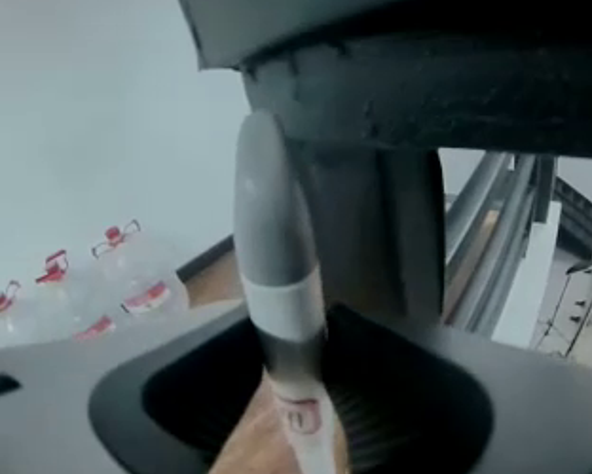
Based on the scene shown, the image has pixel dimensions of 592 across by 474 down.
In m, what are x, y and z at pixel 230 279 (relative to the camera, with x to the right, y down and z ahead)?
(-0.346, 0.234, 1.551)

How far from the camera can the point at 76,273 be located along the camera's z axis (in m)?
1.109

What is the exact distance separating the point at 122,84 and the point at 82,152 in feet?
1.203

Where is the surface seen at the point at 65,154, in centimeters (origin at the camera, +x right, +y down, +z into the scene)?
(-103.3, -30.8, 104.1)

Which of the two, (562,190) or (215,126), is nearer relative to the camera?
(215,126)

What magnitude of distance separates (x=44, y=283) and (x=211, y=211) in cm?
90.7

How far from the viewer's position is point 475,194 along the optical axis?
0.299 meters

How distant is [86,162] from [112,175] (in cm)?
13.9

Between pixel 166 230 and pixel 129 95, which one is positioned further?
pixel 166 230

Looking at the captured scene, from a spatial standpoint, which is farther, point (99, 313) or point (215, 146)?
point (215, 146)

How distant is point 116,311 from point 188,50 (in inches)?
51.63

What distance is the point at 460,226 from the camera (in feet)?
0.882

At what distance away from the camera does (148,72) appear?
3.691 ft

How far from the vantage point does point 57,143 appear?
1.002 metres

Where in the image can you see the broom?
(268, 243)

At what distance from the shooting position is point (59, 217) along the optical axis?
3.664 ft

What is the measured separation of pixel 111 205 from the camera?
1.254m

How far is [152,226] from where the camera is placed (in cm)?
142.6
